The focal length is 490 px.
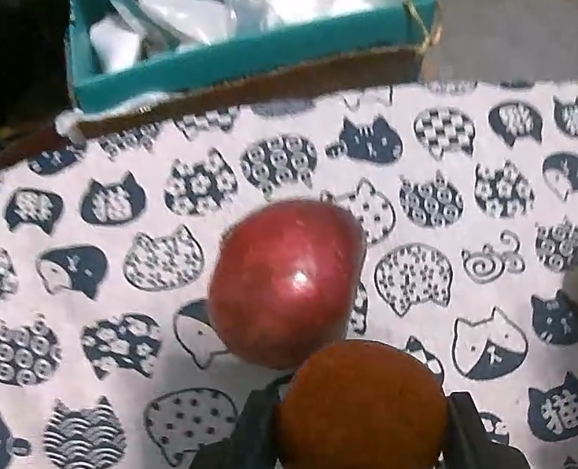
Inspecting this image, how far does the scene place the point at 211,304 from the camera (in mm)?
193

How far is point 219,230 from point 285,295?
0.310ft

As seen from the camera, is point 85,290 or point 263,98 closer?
point 85,290

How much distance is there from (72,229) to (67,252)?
1.4 centimetres

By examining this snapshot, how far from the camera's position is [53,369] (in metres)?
0.203

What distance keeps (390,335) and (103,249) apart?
0.157 meters

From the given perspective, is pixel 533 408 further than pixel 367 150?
No

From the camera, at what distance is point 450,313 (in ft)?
0.764

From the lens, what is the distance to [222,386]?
21.3 centimetres

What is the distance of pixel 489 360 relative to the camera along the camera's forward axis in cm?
22.0

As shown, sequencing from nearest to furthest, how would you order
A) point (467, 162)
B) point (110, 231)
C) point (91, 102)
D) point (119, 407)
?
point (119, 407) < point (110, 231) < point (467, 162) < point (91, 102)

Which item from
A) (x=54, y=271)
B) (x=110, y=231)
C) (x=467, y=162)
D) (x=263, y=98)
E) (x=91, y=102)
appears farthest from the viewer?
(x=263, y=98)

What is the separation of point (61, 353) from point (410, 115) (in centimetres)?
23.6

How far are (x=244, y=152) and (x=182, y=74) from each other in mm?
167

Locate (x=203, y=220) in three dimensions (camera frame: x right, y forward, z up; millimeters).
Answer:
(-47, 260, 8)

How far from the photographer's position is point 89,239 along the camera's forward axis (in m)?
0.250

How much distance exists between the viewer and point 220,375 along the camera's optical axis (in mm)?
216

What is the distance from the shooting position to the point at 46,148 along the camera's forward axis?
63.1 centimetres

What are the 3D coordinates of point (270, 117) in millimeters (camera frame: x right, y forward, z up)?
(-12, 278, 69)

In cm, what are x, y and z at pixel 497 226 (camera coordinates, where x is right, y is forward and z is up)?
(12.0, 26.1, 0.6)

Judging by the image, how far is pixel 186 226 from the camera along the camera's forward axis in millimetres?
258

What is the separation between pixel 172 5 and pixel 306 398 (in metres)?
0.428
